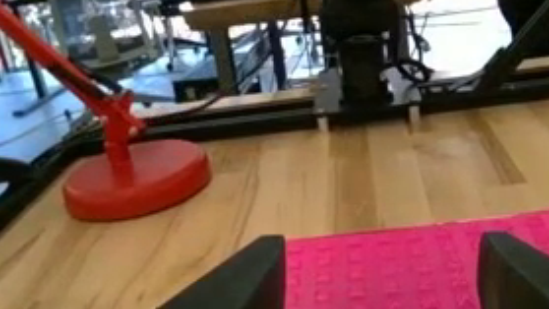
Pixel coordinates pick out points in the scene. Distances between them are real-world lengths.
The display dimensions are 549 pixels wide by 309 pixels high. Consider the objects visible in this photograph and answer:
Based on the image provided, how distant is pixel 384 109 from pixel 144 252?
1.120 ft

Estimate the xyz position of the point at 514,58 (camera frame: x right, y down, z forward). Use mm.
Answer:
(286, -115, 737)

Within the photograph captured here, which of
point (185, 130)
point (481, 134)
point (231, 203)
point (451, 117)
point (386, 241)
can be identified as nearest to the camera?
point (386, 241)

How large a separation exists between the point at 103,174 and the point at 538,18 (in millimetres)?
511

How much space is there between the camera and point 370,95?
2.497 feet

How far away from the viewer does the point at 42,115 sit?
4.247m

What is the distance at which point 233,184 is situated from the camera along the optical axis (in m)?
0.642

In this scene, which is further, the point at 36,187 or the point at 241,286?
the point at 36,187

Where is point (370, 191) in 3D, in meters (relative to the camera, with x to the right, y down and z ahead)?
(0.088, 0.034, 0.571)

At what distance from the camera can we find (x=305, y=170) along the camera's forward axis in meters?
0.649

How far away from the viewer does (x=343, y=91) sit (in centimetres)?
77.2

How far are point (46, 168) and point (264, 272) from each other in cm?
69.4

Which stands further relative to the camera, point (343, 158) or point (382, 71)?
point (382, 71)

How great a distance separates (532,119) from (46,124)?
3.708 m

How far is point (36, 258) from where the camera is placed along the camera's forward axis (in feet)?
1.849

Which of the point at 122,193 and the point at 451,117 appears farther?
the point at 451,117

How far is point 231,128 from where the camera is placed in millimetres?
783

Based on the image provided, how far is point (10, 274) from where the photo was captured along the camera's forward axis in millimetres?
544

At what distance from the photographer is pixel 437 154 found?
625mm

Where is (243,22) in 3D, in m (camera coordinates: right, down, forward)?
(-0.098, -0.433, 2.109)

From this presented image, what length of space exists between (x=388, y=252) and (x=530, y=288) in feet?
0.882

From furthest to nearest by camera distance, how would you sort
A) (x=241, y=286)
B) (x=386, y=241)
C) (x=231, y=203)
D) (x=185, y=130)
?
(x=185, y=130) → (x=231, y=203) → (x=386, y=241) → (x=241, y=286)

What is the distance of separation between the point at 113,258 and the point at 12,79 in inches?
196.58
